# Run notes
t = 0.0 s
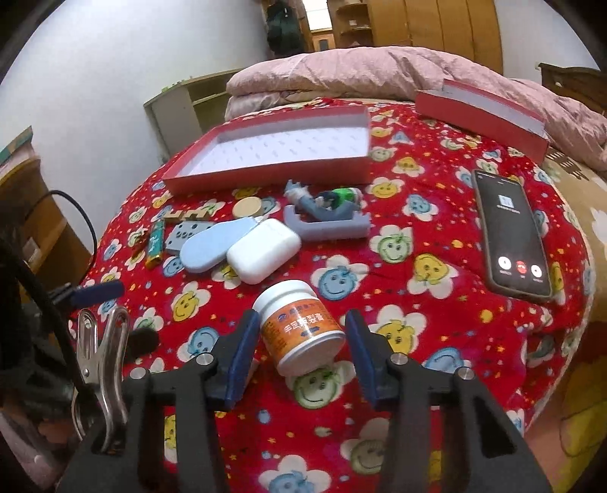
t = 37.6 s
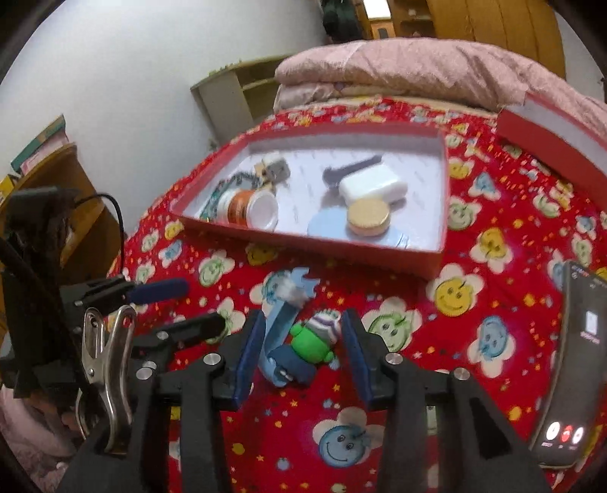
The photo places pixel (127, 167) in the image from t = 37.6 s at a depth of 97.6 cm.
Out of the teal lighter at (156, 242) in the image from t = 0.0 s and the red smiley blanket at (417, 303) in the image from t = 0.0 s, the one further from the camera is the teal lighter.
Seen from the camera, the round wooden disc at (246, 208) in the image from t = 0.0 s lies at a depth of 22.2 cm.
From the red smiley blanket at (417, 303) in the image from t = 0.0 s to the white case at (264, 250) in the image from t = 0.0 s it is 11.5 cm.
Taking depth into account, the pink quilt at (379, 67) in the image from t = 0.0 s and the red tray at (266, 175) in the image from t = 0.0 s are 69.9 cm apart.
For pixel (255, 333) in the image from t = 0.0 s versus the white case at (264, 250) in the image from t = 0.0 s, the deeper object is the white case at (264, 250) in the image from t = 0.0 s.
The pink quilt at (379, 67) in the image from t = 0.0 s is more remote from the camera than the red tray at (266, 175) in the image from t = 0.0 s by 32.7 cm.
